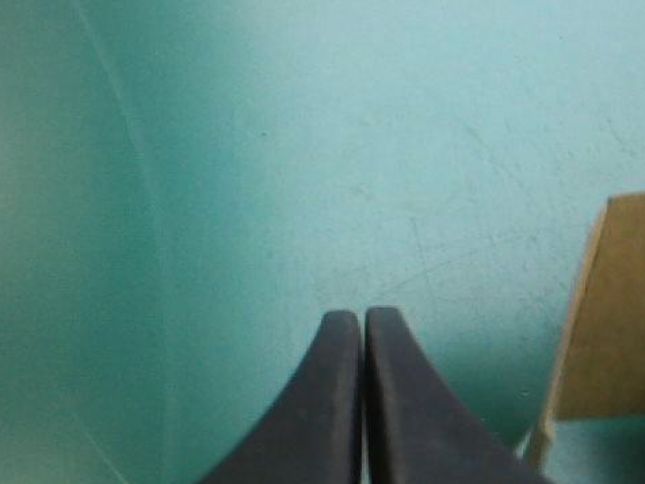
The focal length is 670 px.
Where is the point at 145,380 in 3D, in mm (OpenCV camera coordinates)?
(-97, 75, 384)

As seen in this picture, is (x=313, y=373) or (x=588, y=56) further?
(x=588, y=56)

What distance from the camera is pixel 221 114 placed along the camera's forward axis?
0.441 m

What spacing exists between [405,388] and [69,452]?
0.327 m

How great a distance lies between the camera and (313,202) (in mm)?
425

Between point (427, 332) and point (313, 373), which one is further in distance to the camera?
point (427, 332)

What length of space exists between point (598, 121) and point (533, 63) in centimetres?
6.2

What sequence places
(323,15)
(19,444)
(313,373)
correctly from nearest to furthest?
(313,373) → (19,444) → (323,15)

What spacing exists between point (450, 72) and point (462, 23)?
4.5cm

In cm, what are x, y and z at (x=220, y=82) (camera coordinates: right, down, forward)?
(-6.9, -10.8, 44.9)

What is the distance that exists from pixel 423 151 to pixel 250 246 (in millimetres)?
132

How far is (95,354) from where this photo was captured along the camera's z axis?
387 millimetres

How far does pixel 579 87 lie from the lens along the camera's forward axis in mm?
469

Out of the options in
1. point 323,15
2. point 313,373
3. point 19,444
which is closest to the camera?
point 313,373

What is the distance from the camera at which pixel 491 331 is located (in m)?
0.407

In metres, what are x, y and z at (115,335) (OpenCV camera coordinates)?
(-0.116, 0.052, 0.391)

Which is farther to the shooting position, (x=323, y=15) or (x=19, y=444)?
(x=323, y=15)

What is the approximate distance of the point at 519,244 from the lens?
1.399 feet

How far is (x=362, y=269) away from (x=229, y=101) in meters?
0.144

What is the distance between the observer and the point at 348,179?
432mm

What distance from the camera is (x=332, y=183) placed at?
0.431 m

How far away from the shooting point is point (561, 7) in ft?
1.611

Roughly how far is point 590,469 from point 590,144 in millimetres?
210
